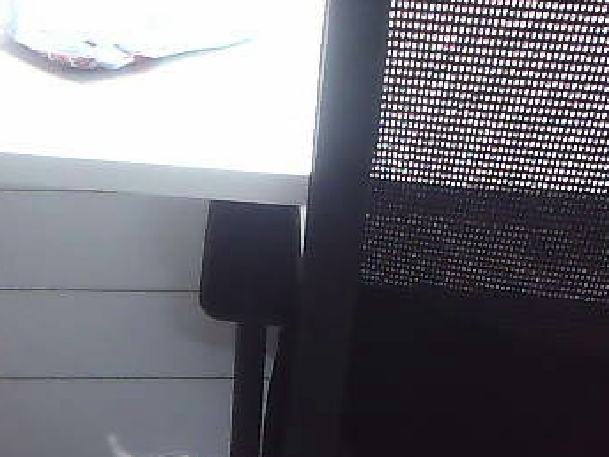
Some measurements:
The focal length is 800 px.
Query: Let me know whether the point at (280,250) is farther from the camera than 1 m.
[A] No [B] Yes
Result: A
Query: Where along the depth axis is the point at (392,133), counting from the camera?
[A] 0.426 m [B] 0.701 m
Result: A
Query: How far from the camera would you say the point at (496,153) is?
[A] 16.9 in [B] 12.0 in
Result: A
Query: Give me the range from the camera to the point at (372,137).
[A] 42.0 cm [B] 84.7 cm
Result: A
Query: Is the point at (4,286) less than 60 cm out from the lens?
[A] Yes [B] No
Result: B
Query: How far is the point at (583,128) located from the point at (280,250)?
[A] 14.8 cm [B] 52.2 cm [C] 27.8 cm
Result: C
